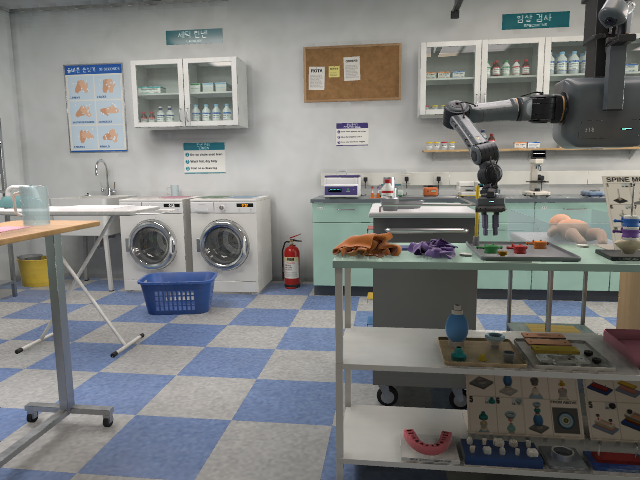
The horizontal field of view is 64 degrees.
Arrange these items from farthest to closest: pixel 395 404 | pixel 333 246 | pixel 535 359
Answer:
pixel 333 246 > pixel 395 404 > pixel 535 359

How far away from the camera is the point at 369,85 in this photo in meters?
4.667

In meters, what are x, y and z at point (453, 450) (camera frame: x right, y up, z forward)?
(0.475, -0.749, 1.805)

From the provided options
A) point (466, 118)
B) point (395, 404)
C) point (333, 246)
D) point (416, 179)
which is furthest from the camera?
point (416, 179)

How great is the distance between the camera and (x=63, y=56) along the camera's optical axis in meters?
5.023

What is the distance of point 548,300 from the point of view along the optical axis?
6.775ft

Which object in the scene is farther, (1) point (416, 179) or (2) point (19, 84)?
(2) point (19, 84)

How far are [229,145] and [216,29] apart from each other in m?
1.081

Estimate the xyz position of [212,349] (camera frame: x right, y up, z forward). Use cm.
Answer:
(-66.7, -68.0, 314.9)

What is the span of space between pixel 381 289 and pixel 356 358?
0.526 meters

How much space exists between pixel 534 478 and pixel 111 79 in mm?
4888

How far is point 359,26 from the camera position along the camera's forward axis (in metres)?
4.620

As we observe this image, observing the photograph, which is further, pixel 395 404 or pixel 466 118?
pixel 395 404

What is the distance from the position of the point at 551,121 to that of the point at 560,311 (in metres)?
2.311

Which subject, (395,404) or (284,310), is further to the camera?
(284,310)

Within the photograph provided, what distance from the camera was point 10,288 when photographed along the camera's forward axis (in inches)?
191.55

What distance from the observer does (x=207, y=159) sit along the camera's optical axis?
497.4 centimetres

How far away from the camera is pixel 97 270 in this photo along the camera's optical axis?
5.297 metres

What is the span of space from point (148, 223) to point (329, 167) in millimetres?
1733

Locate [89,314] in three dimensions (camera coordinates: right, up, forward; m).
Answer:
(-1.795, -0.580, 3.951)

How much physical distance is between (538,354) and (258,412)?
1251 mm

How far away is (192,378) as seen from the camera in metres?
2.714

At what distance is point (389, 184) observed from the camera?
2.454 metres
